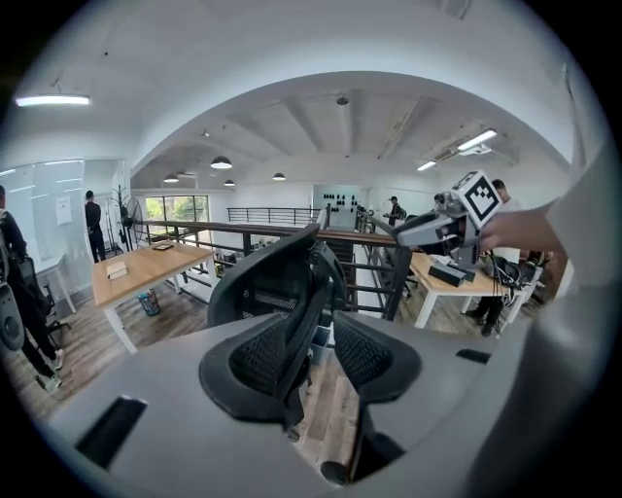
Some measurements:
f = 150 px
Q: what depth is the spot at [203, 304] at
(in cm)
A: The depth is 151.7 centimeters.
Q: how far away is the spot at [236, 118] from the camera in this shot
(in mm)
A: It's about 2940 millimeters away.
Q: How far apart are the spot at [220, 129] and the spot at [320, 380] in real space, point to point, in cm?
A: Roughly 570.3 centimeters in a straight line.
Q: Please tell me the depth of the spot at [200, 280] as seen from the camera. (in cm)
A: I'd estimate 162.3 centimeters.
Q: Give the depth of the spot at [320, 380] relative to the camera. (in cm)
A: I'd say 80.6 centimeters.
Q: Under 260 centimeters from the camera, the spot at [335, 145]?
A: no
